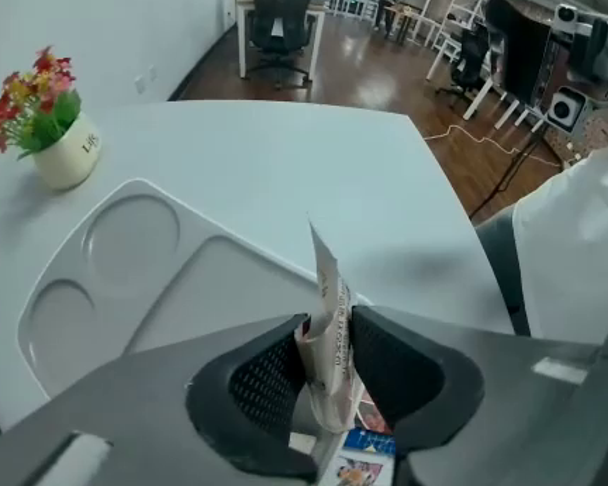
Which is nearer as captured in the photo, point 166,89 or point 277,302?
point 277,302

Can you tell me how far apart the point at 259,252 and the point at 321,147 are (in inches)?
9.45

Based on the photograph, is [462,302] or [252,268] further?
[462,302]

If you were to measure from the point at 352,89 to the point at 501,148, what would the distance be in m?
1.936

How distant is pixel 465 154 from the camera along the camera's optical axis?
1546 millimetres

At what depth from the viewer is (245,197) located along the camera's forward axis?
269mm

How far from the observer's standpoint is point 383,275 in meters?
0.248

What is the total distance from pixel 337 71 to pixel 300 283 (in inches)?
100.98

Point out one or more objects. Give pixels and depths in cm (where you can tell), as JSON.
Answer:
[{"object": "tray", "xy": [134, 262], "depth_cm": 13.9}, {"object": "small packet", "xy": [330, 297]}]

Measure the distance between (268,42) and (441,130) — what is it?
1.801 m

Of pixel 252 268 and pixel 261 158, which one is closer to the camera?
pixel 252 268

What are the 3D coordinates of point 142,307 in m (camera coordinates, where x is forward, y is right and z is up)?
(0.128, -0.109, -0.048)

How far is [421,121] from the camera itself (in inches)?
64.43

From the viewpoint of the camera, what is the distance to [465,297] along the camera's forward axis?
245 millimetres

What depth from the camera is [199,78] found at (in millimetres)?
1541

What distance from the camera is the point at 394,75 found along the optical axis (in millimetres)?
1998

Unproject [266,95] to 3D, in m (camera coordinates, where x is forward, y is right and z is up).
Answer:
(1.512, -0.342, 1.236)

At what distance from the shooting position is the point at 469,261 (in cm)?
26.9
